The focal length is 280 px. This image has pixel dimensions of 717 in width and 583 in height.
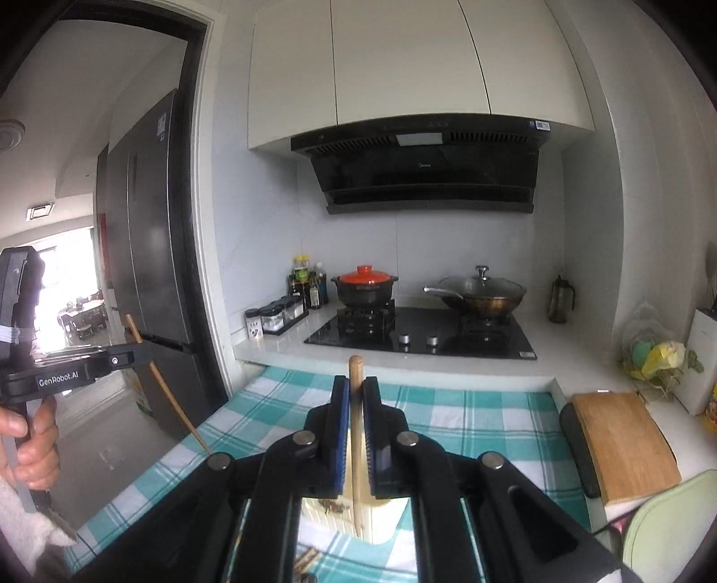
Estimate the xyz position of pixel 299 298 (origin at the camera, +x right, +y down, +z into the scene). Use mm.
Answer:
(-236, -48, 1170)

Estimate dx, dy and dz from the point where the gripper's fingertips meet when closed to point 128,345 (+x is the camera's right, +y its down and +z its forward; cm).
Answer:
(-18.5, -0.8, 3.9)

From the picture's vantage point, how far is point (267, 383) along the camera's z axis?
31.08 inches

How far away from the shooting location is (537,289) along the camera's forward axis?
103.3 centimetres

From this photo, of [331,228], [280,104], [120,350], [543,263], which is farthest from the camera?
[331,228]

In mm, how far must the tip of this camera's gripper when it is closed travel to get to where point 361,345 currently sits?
762

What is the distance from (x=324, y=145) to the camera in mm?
834

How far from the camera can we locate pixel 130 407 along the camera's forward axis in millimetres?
1659

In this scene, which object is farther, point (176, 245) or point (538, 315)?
point (538, 315)

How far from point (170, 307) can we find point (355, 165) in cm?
93.0

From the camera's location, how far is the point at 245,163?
2.947ft

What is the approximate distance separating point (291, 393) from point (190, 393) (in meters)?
0.67

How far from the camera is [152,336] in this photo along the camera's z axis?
42.36 inches

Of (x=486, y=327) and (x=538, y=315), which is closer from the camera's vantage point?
(x=486, y=327)

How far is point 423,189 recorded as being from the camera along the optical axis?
3.300 ft

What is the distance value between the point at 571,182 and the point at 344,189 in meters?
0.97

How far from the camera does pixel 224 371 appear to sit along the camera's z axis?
2.946 ft

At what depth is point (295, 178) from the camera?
124.0 centimetres

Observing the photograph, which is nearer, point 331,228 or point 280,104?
point 280,104

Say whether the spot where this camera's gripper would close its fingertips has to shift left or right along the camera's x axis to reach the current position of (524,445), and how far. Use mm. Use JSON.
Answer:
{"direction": "right", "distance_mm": 365}

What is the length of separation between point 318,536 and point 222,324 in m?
0.74

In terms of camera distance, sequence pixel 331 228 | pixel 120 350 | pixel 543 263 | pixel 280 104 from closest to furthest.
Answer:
pixel 120 350
pixel 280 104
pixel 543 263
pixel 331 228

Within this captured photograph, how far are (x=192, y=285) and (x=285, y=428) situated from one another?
576mm

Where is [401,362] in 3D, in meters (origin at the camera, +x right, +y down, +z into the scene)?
(0.134, 0.148, 0.762)

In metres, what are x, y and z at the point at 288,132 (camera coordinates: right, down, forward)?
(-0.237, -0.642, 0.824)

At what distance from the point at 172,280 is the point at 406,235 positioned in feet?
3.28

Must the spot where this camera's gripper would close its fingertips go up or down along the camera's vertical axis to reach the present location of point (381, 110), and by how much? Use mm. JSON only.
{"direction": "up", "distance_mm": 668}
